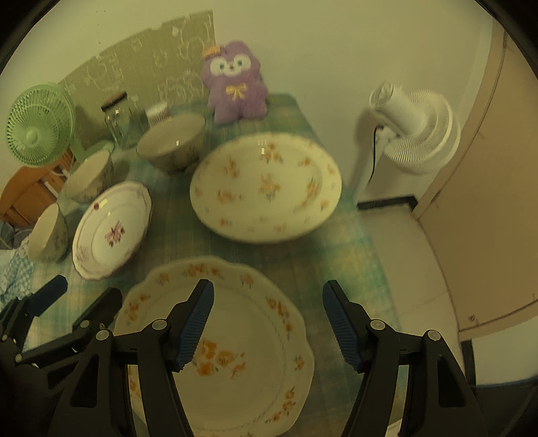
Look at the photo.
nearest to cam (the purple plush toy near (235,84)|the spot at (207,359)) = spot at (207,359)
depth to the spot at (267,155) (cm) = 32.1
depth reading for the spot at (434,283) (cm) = 86.6
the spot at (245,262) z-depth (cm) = 24.3
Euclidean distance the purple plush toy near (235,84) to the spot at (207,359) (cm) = 47.2
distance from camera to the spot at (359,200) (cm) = 105.9
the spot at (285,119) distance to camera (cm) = 40.6
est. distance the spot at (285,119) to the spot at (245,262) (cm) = 33.0
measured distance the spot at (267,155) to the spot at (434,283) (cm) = 117.1
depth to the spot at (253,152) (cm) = 32.0
